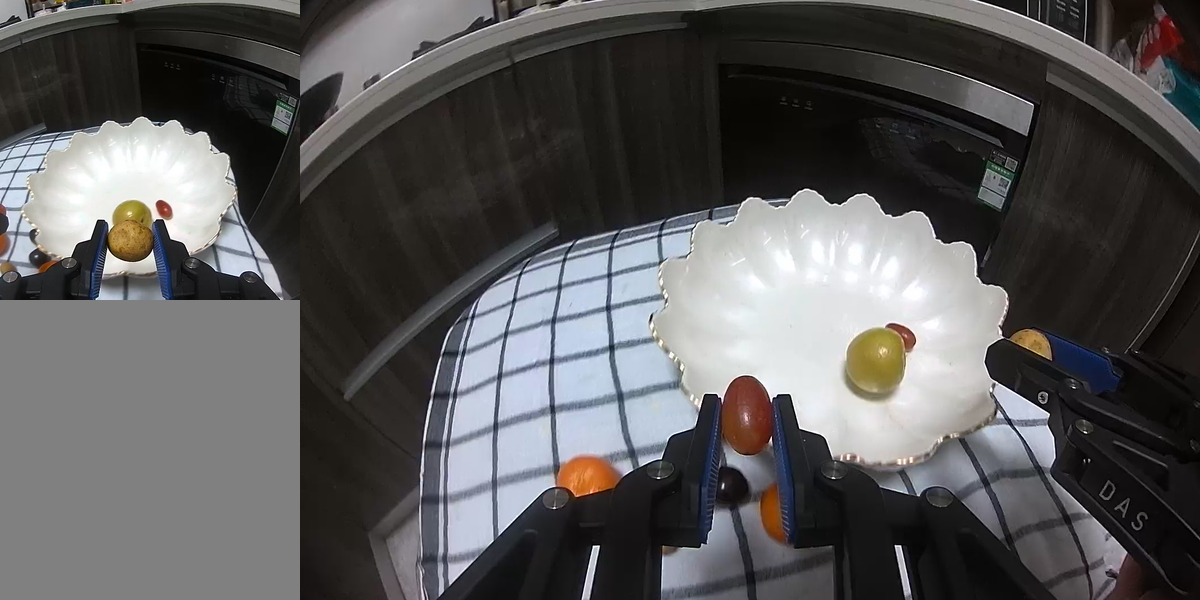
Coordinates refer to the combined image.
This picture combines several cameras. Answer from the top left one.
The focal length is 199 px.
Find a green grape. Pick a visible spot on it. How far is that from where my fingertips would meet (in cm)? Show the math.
Where the fingertips would meet: at (130, 226), depth: about 12.9 cm
Green grape: at (132, 210), depth: about 22.6 cm
Forward = object depth - fingertip depth = 22.6 - 12.9 = 9.7 cm
Right of the fingertips: about 0.2 cm
Down from the fingertips: about 0.8 cm
Total distance = sqrt(forward^2 + right^2 + down^2) = sqrt(9.7^2 + 0.2^2 + 0.8^2) = 9.7 cm
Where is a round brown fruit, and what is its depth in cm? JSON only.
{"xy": [130, 241], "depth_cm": 10.0}
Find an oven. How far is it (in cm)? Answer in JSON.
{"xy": [217, 85], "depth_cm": 43.6}
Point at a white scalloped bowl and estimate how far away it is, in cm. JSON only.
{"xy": [127, 162], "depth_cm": 36.0}
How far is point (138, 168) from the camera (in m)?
0.350
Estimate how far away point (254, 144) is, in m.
0.414
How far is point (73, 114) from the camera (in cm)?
72.6
